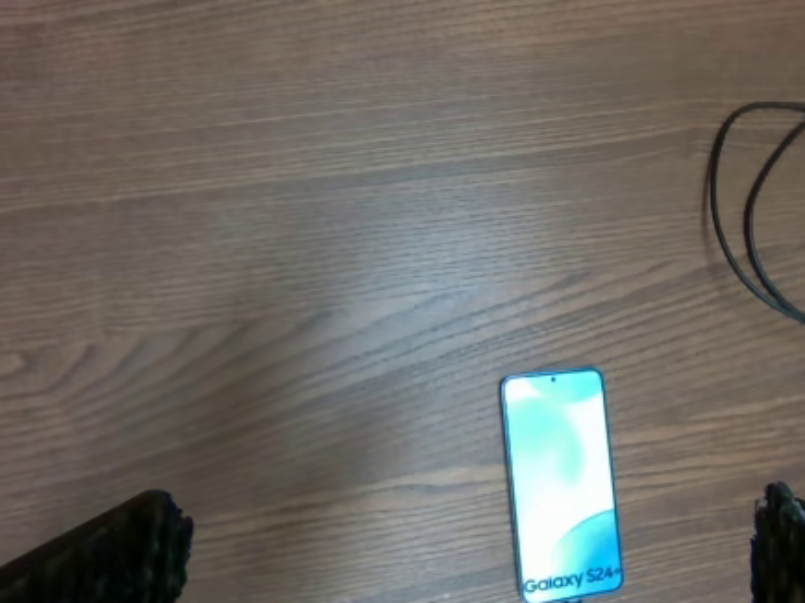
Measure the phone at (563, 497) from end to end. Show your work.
True size ≈ 15.6 cm
Edges: (551, 373), (573, 597)
Size in the image = √((573 − 551)² + (597 − 373)²) = 225 px
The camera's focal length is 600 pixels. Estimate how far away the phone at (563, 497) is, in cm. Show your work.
Depth = focal length × true size ÷ size in the image = 600 × 15.6 ÷ 225 = 41.6 cm
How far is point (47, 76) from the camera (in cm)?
38.3
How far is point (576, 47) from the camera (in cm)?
46.1
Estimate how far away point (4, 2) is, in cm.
38.2
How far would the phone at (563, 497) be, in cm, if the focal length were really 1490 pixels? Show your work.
Depth = focal length × true size ÷ size in the image = 1490 × 15.6 ÷ 225 = 103.3 cm
